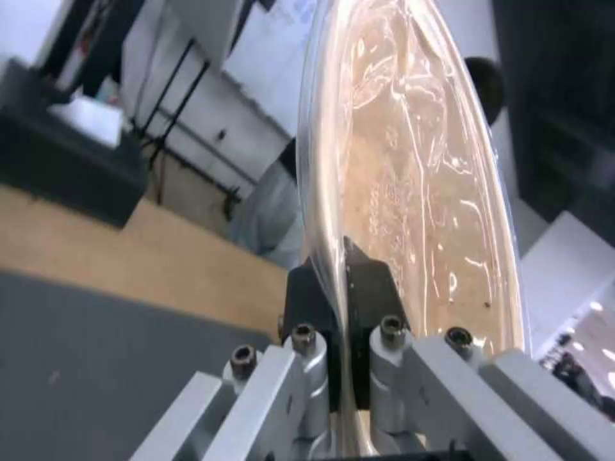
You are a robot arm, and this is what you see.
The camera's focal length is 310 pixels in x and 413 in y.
The distance between the camera and the round tan lidded bowl at pixel [410, 172] comes out to 19.0 cm.
The direct distance between the round tan lidded bowl at pixel [410, 172] and the point at [460, 105] works out to 4.4 cm.
Of the point at [243, 131] and the point at [385, 50], the one sitting further away is the point at [243, 131].
The 3D distance between the point at [243, 131] and the point at [293, 36] comes to 85.6 cm.
Of the point at [453, 309] and the point at [282, 62], the one with the larger depth is the point at [282, 62].
Measured from the camera, the farther of the point at [460, 105] and the point at [293, 36] is the point at [293, 36].
The distance between the lens and the point at [403, 173] is 18.9 cm.
